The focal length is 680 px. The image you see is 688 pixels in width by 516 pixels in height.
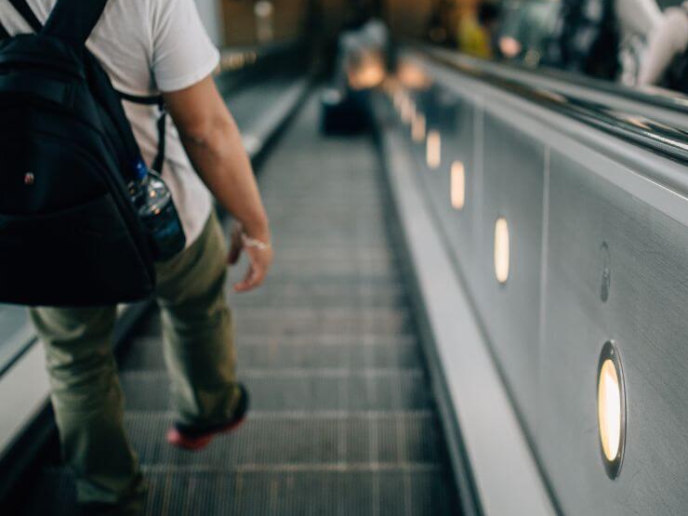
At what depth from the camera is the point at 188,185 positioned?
1.89m

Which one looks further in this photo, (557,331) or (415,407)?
(415,407)

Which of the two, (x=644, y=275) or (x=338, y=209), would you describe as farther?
(x=338, y=209)

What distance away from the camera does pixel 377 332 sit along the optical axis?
3.67 metres

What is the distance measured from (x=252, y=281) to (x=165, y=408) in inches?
43.6

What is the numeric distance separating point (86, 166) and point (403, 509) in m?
1.51

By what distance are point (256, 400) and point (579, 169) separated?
184 cm

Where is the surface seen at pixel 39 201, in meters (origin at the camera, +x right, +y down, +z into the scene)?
(-0.62, -0.12, 1.43)

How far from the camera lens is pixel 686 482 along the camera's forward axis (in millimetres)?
1050

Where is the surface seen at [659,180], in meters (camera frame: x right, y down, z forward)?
(0.52, -0.13, 1.10)

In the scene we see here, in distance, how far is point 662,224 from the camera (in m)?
1.12

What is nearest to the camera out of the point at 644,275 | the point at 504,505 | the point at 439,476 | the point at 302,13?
the point at 644,275

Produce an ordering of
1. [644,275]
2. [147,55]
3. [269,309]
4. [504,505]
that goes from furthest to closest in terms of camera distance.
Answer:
[269,309] → [504,505] → [147,55] → [644,275]

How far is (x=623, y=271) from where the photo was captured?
51.1 inches

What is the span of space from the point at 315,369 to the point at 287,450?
0.69 metres

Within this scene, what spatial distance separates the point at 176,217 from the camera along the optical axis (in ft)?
5.64

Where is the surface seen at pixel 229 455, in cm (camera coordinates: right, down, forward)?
(-42, 73, 254)

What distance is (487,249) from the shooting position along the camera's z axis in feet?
9.19

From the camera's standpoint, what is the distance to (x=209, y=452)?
8.37ft

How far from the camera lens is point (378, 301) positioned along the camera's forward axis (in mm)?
4092

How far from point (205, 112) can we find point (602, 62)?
128 inches

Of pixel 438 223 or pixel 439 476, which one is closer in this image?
pixel 439 476

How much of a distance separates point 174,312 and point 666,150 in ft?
4.98
